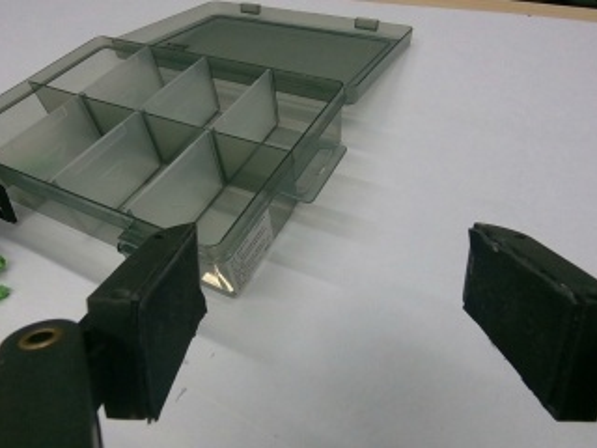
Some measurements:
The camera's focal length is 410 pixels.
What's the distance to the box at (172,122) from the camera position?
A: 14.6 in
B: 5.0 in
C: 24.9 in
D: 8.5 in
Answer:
D
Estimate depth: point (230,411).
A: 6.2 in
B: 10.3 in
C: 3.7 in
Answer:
A
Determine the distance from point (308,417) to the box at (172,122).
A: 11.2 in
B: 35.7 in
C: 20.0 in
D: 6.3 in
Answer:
D
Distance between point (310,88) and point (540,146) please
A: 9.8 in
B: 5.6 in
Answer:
B
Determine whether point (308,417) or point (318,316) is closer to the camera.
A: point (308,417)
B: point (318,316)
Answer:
A
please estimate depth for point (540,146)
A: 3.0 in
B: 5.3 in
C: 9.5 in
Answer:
C
